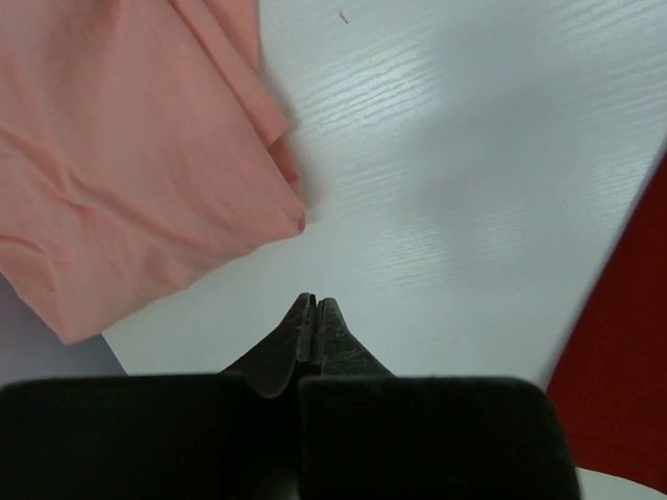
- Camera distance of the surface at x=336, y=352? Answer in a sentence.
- Along the camera's viewing axis, the surface at x=336, y=352 is 8.9 cm out.
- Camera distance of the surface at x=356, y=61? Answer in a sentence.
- Along the camera's viewing axis, the surface at x=356, y=61 is 21.3 cm out.
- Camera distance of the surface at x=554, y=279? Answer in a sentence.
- Along the camera's viewing axis, the surface at x=554, y=279 is 23.2 cm out.
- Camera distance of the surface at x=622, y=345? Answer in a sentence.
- Along the camera's viewing axis, the surface at x=622, y=345 is 23.5 cm out.
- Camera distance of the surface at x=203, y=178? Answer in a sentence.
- Along the camera's viewing axis, the surface at x=203, y=178 is 22.1 cm out.
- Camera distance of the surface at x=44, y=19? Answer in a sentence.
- Along the camera's viewing axis, the surface at x=44, y=19 is 19.4 cm out.
